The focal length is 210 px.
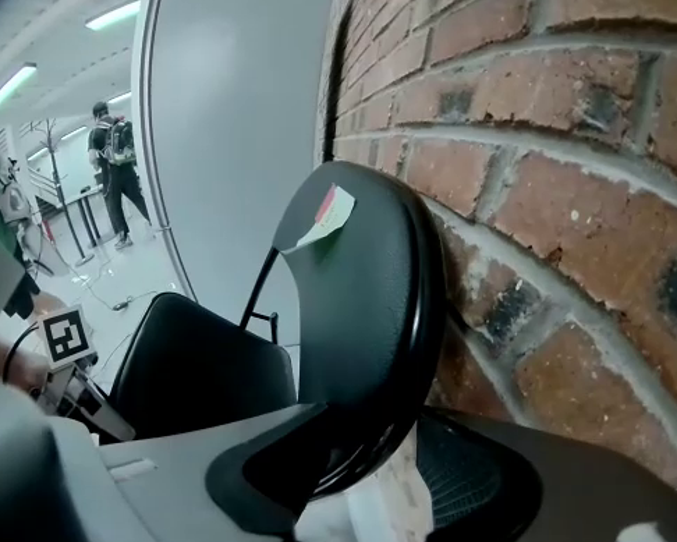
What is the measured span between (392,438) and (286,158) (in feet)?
2.28

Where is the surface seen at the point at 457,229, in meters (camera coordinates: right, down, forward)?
(0.079, -0.030, 0.128)

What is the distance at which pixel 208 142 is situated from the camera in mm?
533

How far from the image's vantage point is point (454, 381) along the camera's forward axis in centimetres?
12.3

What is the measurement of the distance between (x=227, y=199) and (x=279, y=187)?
16.5 cm

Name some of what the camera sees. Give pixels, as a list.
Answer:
- backrest (362, 314)
- seat (197, 365)

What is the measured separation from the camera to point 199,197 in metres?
0.61

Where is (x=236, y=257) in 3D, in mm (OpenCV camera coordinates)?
(-366, -55, 737)

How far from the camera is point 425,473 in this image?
0.07 meters

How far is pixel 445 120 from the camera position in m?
0.13

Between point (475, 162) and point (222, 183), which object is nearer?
point (475, 162)

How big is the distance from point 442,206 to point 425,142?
6.4 cm

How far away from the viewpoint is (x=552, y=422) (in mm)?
50

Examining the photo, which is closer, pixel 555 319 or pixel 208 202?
pixel 555 319

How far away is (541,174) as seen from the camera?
66 mm

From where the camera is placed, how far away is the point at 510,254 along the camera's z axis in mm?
86

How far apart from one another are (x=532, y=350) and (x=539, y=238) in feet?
0.17

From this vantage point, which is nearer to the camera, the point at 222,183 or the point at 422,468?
the point at 422,468
